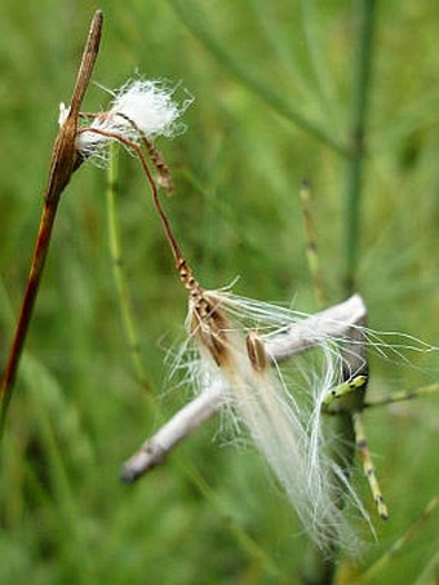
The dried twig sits 0.216 metres from the camera.
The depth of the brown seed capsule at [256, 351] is 0.204 metres.
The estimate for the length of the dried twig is 0.037 metres.
